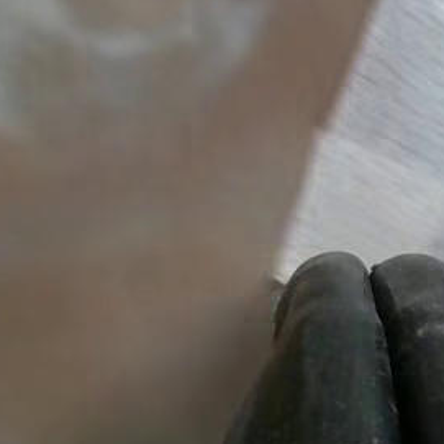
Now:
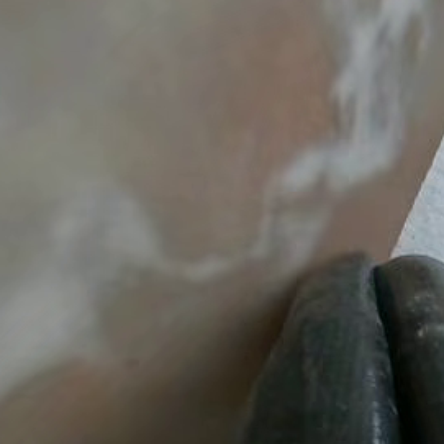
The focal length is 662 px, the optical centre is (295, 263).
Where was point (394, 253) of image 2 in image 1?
[357, 58]
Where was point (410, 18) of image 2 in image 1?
out of view
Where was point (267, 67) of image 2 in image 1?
out of view
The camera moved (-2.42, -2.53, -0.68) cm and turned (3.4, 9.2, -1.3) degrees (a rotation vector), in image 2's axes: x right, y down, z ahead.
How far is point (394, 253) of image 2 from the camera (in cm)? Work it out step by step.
Same point in image 1: (357, 58)
Lens distortion: small
With the camera's turn undone = (357, 58) rotated by (-3.4, -9.2, 1.3) degrees = (254, 101)
Disparity in y = 101 - 253 = -152 px
Pixels from centre = 101 - 263 = -162 px
Depth = (focal length × move down - pixels from centre × move ahead) / disparity = (662 × (-2.53) - (-162) × (-0.68)) / (-152) = (-1674.86 - 110.16) / (-152) = -1785.02 / (-152) = 11.7 cm
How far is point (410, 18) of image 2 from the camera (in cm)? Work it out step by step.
Same point in image 1: out of view, so can't triangulate
Depth ≈ 10.2 cm
